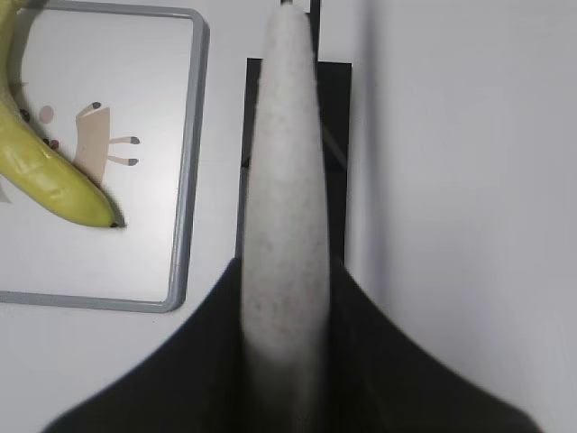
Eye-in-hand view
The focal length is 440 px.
- closer to camera (pixel (46,156) vs pixel (295,153)): pixel (295,153)
- pixel (351,224) z-depth (cm): 32.1
- pixel (46,156) / pixel (339,410) distance (cm): 27.6
- pixel (339,410) depth (from camera) (cm): 8.4
- more distant: pixel (120,121) or pixel (163,398): pixel (120,121)
